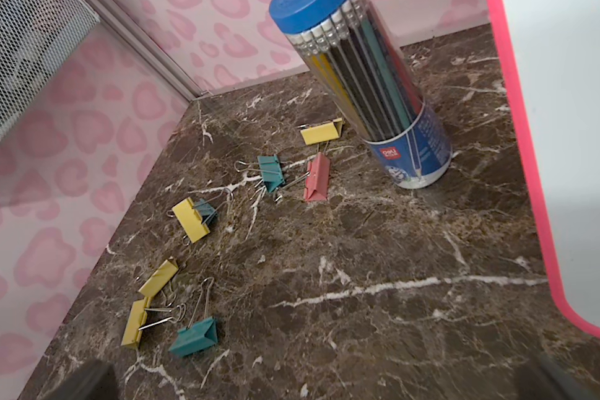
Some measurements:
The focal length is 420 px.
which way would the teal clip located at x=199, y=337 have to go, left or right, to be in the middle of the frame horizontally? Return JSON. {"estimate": "right"}
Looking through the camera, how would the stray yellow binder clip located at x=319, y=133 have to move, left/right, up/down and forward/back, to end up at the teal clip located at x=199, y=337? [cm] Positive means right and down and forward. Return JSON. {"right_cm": -12.6, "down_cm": 19.8, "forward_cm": -8.7}
